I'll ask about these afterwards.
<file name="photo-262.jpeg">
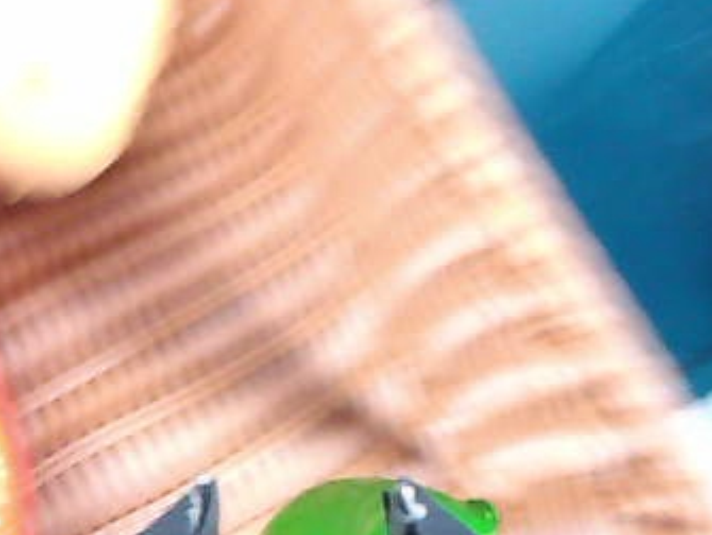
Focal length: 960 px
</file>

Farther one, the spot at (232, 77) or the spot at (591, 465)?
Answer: the spot at (232, 77)
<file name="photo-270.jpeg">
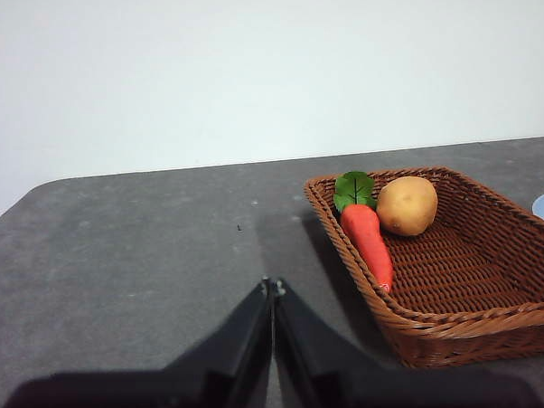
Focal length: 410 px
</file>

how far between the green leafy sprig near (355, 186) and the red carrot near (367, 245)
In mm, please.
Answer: 110 mm
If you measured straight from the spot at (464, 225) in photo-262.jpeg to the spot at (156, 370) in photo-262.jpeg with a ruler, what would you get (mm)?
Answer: 100 mm
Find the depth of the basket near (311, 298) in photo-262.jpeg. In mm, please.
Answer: 293 mm
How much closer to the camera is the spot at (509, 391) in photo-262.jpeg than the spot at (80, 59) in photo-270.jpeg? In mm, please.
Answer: 422 mm
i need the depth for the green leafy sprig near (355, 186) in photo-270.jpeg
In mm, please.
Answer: 484 mm
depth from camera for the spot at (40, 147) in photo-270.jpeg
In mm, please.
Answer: 727 mm
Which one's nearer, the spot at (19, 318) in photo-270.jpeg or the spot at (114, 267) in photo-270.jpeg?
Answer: the spot at (19, 318) in photo-270.jpeg
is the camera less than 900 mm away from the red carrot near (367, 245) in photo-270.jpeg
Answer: yes
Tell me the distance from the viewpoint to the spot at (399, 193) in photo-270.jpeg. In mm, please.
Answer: 449 mm
